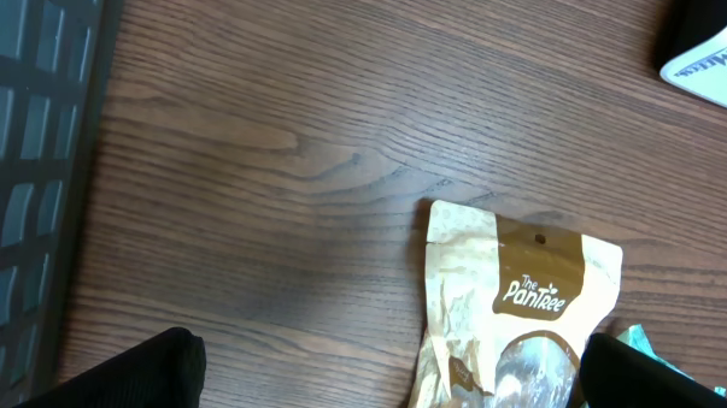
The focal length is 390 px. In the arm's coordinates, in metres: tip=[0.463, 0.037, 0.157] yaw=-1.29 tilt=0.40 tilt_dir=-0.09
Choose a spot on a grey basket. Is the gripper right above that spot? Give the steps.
Grey basket: pixel (34, 177)
Spot straight below the gripper: (347, 244)
Gap right in the picture: about -0.136 m
Gap up in the picture: about 0.041 m
Picture right, in the arm's axes = (cos(yaw), sin(yaw)) = (cos(-1.29), sin(-1.29)) = (0.277, -0.961)
Picture up, in the arm's axes = (-sin(yaw), cos(yaw)) = (0.961, 0.277)
Move = gap right * picture right + gap up * picture up = -0.136 * (0.277, -0.961) + 0.041 * (0.961, 0.277) = (0.002, 0.142) m
Goal = tip + move = (0.463, 0.037) + (0.002, 0.142) = (0.465, 0.179) m
Length of the move = sqrt(0.002^2 + 0.142^2) = 0.142 m
Lined up (within 0.02 m)? 0.142 >= 0.02, so no
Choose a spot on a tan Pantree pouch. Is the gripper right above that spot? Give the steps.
Tan Pantree pouch: pixel (519, 312)
Spot straight below the gripper: (347, 244)
Gap right in the picture: about 0.103 m
Gap up in the picture: about -0.038 m
Picture right, in the arm's axes = (cos(yaw), sin(yaw)) = (cos(-1.29), sin(-1.29)) = (0.277, -0.961)
Picture up, in the arm's axes = (-sin(yaw), cos(yaw)) = (0.961, 0.277)
Move = gap right * picture right + gap up * picture up = 0.103 * (0.277, -0.961) + (-0.038) * (0.961, 0.277) = (-0.008, -0.110) m
Goal = tip + move = (0.463, 0.037) + (-0.008, -0.110) = (0.455, -0.073) m
Length of the move = sqrt((-0.008)^2 + (-0.110)^2) = 0.110 m
Lined up (within 0.02 m)? 0.110 >= 0.02, so no
